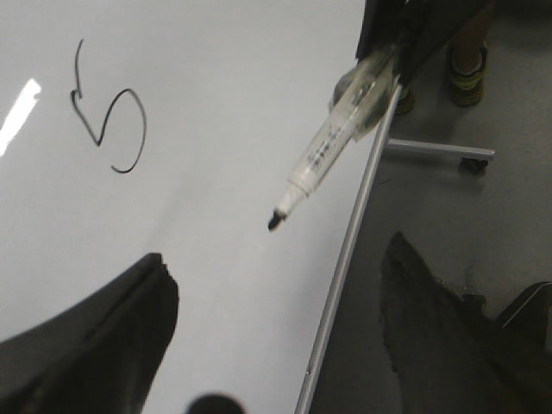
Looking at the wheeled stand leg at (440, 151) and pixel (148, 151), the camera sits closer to pixel (148, 151).
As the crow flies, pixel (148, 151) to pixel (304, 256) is 20.0 centimetres.
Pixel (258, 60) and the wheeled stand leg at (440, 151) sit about 88.5 centimetres from each other.
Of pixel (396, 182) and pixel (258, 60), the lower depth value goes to pixel (258, 60).
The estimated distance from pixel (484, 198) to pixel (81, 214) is 111.9 centimetres.
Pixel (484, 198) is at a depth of 118.3 centimetres.
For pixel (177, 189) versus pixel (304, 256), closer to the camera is pixel (177, 189).
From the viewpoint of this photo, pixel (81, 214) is 33.5 centimetres away.
